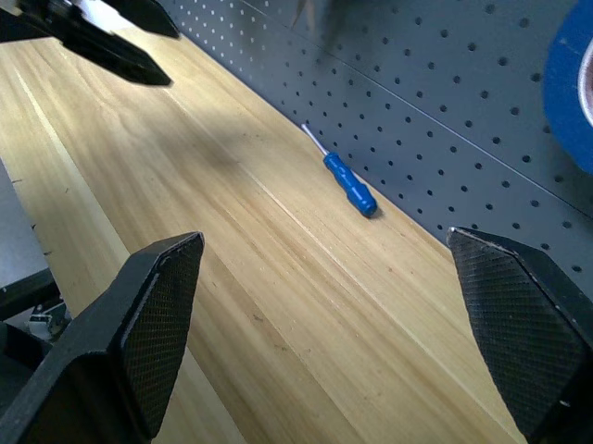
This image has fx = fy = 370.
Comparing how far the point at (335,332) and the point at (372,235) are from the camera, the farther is the point at (372,235).
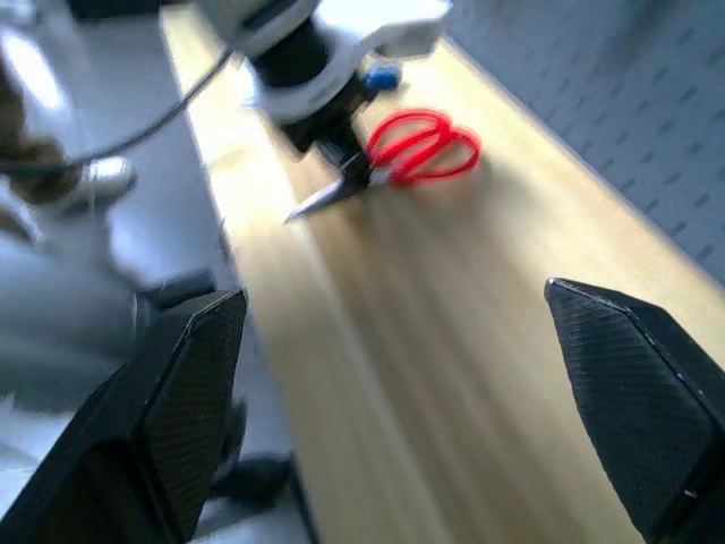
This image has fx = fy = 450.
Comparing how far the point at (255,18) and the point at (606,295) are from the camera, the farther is the point at (255,18).
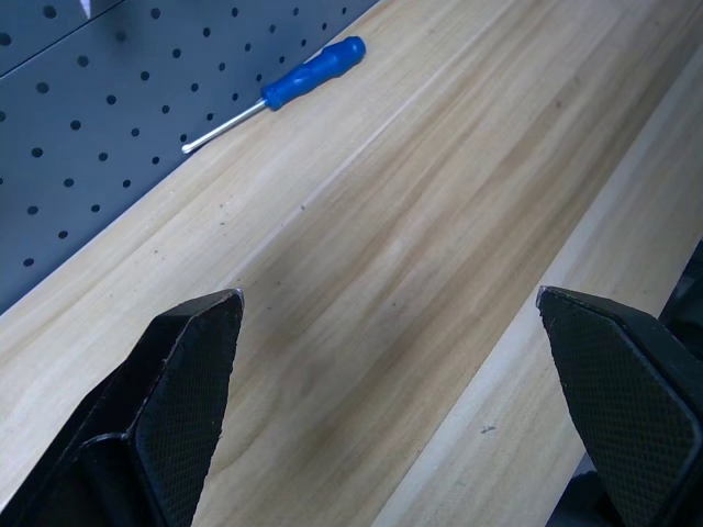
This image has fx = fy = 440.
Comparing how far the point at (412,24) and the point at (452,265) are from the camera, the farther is the point at (412,24).
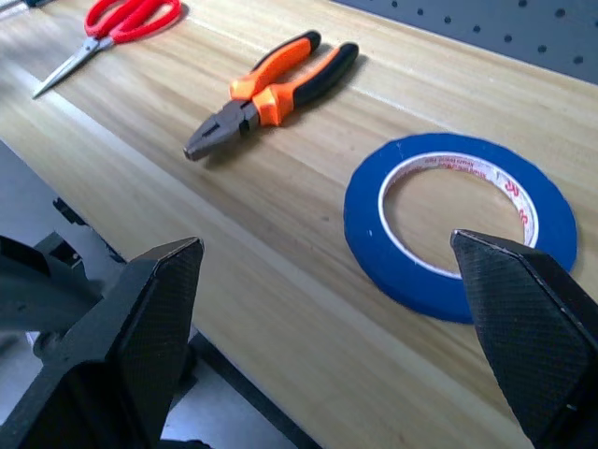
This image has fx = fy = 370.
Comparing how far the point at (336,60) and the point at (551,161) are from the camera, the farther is the point at (336,60).
